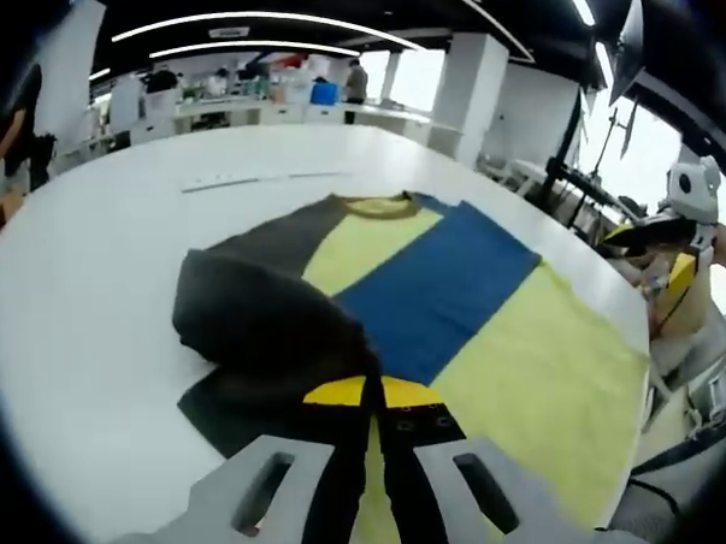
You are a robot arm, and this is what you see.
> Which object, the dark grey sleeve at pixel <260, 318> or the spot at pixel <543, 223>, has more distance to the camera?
The spot at pixel <543, 223>, by depth.
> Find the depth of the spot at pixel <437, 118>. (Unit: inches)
148.8 inches or so.
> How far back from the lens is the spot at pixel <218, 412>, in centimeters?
Estimated at 10.4 centimeters.
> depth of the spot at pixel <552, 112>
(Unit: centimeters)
That's 283.8 centimeters.
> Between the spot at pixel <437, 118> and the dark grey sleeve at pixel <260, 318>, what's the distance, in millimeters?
4758 millimeters or so.
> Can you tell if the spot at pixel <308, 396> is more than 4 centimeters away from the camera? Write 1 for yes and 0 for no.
1
